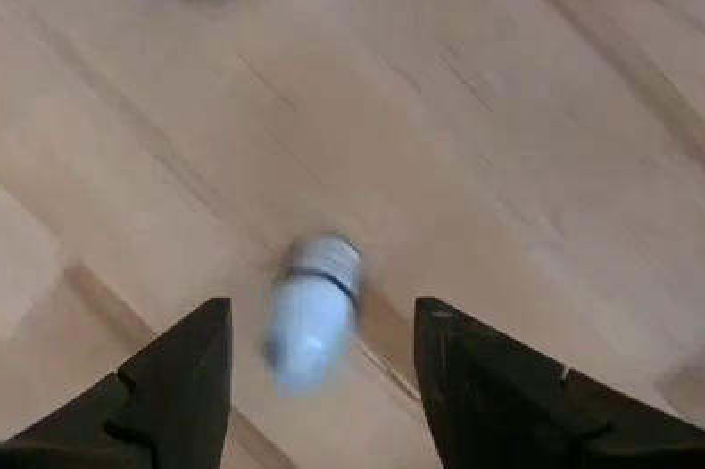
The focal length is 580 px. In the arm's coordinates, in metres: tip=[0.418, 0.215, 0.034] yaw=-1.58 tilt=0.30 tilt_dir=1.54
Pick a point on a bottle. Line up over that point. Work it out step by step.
Bottle: pixel (309, 336)
Going straight down, the gripper lands at: (329, 319)
Error right in the picture ≈ -0.001 m
Error up in the picture ≈ 0.003 m
Picture right, in the arm's axes = (cos(yaw), sin(yaw)) = (cos(-1.58), sin(-1.58)) = (-0.009, -1.000)
Picture up, in the arm's axes = (-sin(yaw), cos(yaw)) = (1.000, -0.009)
Move = error right × picture right + error up × picture up = -0.001 × (-0.009, -1.000) + 0.003 × (1.000, -0.009) = (0.003, 0.001) m
New position = tip + move = (0.418, 0.215) + (0.003, 0.001) = (0.421, 0.216) m
Distance to move = √(0.003² + 0.001²) = 0.003 m
Lined up before moving (within 0.02 m)? 0.003 < 0.02, so yes
